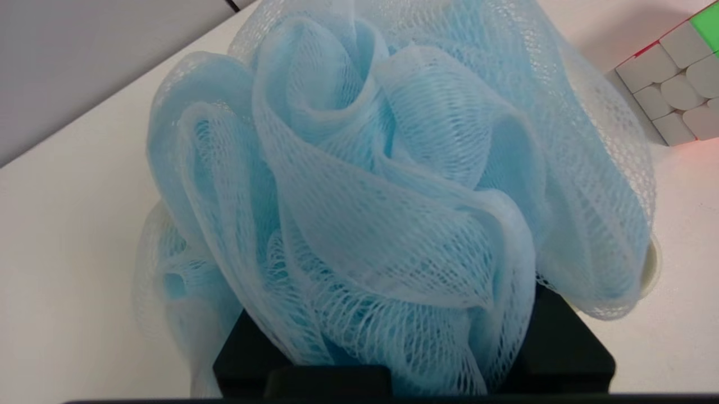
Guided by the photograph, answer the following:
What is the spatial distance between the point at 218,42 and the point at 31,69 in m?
0.107

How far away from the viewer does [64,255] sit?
255 millimetres

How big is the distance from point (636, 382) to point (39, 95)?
1.325ft

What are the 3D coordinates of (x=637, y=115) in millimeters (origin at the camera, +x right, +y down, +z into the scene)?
(164, -52, 211)

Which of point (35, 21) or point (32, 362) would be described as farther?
point (32, 362)

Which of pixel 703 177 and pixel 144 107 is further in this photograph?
pixel 144 107

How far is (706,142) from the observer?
0.681 ft

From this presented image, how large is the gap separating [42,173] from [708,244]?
0.435 m

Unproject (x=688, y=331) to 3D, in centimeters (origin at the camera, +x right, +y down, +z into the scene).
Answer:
(18.9, 7.3, 20.5)

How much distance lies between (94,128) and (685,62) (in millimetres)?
355

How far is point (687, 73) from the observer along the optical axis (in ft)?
0.569

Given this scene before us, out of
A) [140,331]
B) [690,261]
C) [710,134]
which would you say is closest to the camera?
[710,134]

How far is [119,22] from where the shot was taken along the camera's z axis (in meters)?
0.210

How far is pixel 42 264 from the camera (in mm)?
256

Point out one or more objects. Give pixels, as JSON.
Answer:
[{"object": "pouf", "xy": [381, 186]}]

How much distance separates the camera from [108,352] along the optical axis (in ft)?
0.812

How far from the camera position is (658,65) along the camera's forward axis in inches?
7.29

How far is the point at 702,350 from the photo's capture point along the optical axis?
0.669ft
